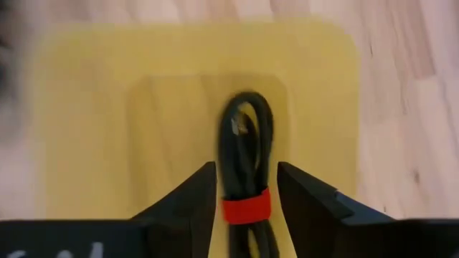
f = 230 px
14 centimetres forward along the gripper axis — would that still leave it short of the single yellow tray located at (85, 129)? no
Is the single yellow tray located at (85, 129) located on the left relative to the gripper in this image? yes
